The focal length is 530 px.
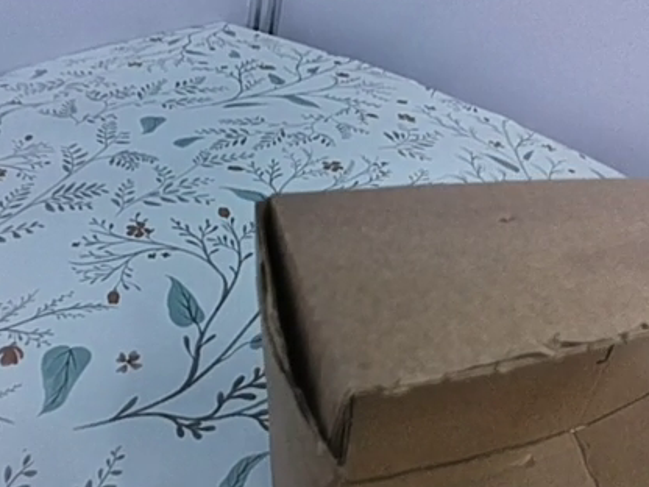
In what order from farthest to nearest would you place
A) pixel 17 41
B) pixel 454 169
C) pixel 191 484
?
pixel 17 41, pixel 454 169, pixel 191 484

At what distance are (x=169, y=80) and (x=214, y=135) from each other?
119 mm

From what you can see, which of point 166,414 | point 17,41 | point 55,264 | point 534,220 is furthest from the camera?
point 17,41

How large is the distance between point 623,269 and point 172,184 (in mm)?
262

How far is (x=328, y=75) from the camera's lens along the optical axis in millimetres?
498

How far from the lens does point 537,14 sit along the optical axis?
18.79 inches

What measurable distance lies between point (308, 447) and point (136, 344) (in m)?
0.158

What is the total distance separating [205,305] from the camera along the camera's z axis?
22.3cm

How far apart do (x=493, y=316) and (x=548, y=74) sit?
51.0cm

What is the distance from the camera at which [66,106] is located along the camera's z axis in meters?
0.367

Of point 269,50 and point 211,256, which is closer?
point 211,256

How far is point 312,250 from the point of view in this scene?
0.079 metres

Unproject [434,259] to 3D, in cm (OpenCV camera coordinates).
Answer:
(1.6, 0.2, 7.7)

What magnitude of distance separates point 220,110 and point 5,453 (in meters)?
0.303

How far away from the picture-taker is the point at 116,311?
211 mm

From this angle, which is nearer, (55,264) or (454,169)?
(55,264)

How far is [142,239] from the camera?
253mm

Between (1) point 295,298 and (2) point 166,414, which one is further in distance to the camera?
(2) point 166,414

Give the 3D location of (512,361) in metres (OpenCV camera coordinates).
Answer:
(0.021, 0.013, 0.056)

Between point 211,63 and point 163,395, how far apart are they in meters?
0.387

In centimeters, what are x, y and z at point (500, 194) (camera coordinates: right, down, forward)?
(3.6, -1.0, 10.4)

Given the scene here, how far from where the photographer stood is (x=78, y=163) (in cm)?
30.4

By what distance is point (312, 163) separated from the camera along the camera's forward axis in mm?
342
